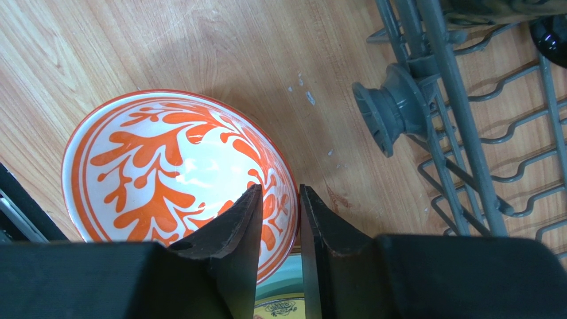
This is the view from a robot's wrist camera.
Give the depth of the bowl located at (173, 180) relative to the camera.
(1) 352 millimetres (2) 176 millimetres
2
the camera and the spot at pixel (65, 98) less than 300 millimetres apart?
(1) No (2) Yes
2
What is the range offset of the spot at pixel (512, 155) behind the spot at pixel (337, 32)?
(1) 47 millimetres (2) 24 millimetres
2
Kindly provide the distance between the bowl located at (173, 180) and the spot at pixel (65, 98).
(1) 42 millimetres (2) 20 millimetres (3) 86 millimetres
3
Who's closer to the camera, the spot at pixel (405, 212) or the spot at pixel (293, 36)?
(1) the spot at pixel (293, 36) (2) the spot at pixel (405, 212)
1
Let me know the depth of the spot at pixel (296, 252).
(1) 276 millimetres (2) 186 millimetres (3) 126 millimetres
2
